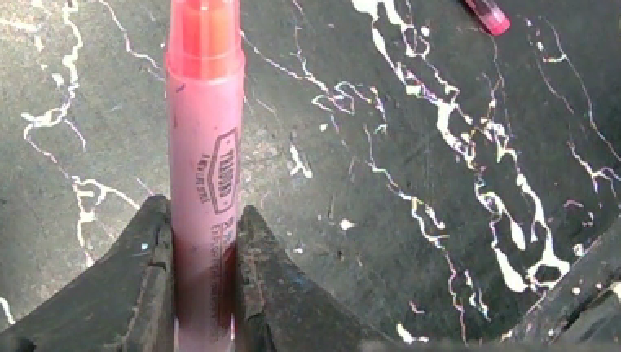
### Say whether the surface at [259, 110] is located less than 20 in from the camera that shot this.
yes

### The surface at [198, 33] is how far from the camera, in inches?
around 3.5 in

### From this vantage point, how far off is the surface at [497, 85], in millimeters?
around 356 mm

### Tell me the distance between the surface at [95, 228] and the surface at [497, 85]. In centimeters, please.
around 20.8 cm

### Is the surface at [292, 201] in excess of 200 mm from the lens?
yes

